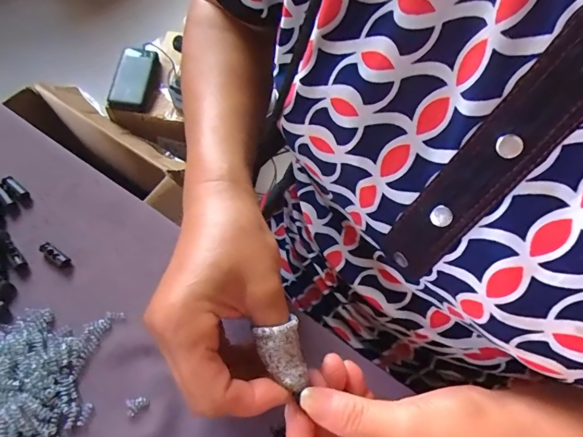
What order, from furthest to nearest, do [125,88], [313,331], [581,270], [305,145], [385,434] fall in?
[125,88]
[313,331]
[305,145]
[385,434]
[581,270]

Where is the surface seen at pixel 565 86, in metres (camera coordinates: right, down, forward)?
(0.105, -0.051, 0.152)

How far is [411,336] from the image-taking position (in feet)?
0.90

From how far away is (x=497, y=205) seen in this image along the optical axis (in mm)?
180

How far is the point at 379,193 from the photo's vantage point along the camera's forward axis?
21.4 cm

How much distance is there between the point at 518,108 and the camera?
164 mm

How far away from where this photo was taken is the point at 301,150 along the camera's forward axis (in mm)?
248

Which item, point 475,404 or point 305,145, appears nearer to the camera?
point 475,404

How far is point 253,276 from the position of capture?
20.6 centimetres

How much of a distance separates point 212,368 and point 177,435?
9.7cm

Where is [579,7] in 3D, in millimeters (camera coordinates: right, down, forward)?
(103, -76, 141)

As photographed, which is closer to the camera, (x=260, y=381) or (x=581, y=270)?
(x=581, y=270)

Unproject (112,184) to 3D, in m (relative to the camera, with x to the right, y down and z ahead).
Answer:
(-0.148, -0.028, 0.327)

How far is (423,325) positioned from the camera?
0.855ft

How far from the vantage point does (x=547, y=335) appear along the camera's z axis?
17.7cm

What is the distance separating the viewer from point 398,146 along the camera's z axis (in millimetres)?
202

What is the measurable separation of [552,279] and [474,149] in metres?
0.07

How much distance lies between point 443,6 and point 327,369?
7.75 inches

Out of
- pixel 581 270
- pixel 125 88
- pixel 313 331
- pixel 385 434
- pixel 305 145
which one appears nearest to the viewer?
pixel 581 270

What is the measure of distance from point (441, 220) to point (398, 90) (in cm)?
6.7

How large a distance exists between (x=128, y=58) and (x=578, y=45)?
87.6 centimetres

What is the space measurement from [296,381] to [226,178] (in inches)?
4.77

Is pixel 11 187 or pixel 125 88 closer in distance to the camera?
pixel 11 187
